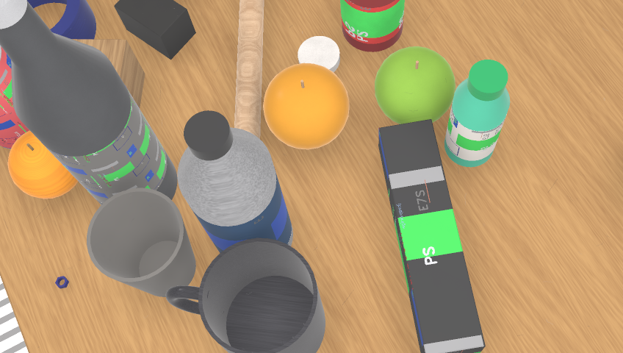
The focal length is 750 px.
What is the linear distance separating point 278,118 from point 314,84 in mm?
43

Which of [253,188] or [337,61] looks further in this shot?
[337,61]

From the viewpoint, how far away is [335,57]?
73.8 cm

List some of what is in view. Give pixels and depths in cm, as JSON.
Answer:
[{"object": "mug", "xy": [257, 299], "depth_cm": 65.9}, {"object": "bottle", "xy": [231, 183], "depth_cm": 51.5}, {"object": "box", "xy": [157, 23], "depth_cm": 72.9}]

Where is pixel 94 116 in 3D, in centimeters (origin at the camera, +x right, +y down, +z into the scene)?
(-15.2, -4.2, 52.8)

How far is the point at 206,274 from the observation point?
1.861 ft

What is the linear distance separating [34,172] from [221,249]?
0.18 metres

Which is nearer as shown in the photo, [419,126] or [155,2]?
[419,126]

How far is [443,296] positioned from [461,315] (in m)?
0.02

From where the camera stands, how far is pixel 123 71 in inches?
27.39

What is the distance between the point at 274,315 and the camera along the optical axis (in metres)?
0.65

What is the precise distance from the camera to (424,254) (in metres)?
0.62

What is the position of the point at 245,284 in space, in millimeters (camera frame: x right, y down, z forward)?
(-58, 94, 660)

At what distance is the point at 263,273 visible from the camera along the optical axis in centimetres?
65.7

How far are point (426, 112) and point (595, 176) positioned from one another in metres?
0.17

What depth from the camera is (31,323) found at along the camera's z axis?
0.67 m

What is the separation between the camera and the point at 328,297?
0.66 meters

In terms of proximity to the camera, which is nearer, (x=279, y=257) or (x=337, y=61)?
(x=279, y=257)
